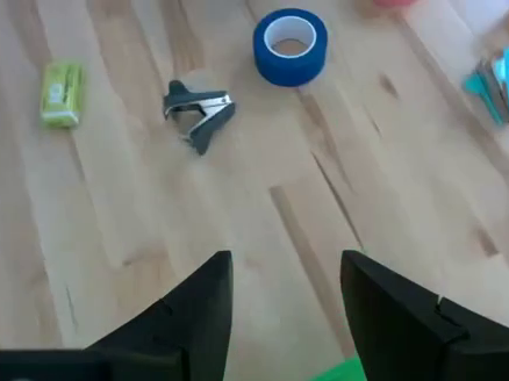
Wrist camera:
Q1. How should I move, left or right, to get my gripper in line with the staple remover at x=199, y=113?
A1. Left.

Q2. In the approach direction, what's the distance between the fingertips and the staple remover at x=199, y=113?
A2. Roughly 22.7 centimeters.

